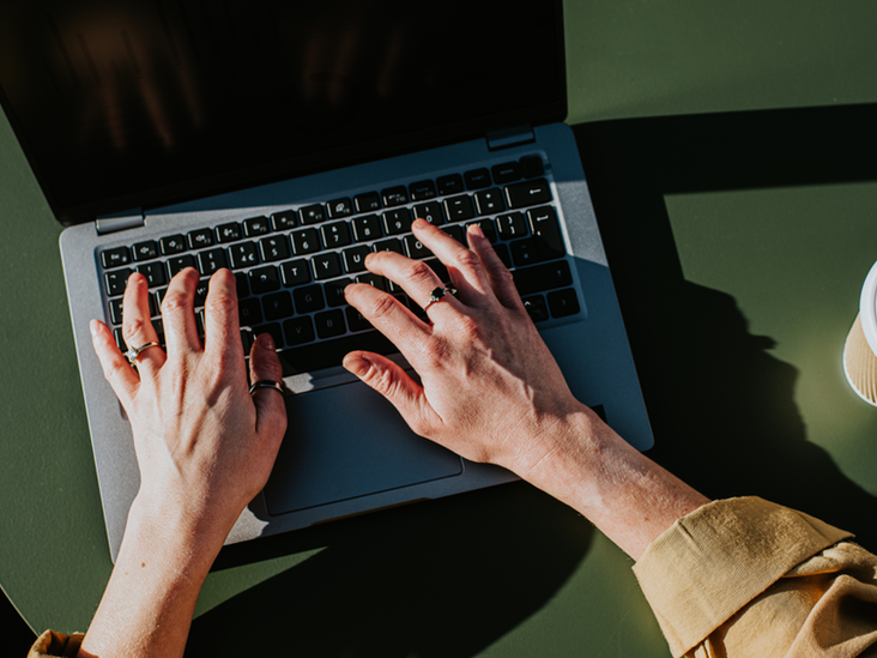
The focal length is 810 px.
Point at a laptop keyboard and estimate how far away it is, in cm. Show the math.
Pixel: (339, 246)
Edges: (106, 296), (558, 228)
Size in pixels = sqrt((558 - 106)^2 + (296 - 228)^2) = 457 px
Physical size: about 27.8 cm
Distance from the camera = focal length * physical size / size in pixels = 810 * 27.8 / 457 = 49.3 cm
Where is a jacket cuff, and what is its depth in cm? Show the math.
Pixel: (723, 562)
Edges: (651, 603), (811, 517)
Size in pixels = sqrt((811 - 651)^2 + (603 - 517)^2) = 182 px
Physical size: about 9.5 cm
Distance from the camera = focal length * physical size / size in pixels = 810 * 9.5 / 182 = 42.3 cm
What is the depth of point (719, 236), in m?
0.51
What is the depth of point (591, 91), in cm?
53.8
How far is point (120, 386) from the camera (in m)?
0.47
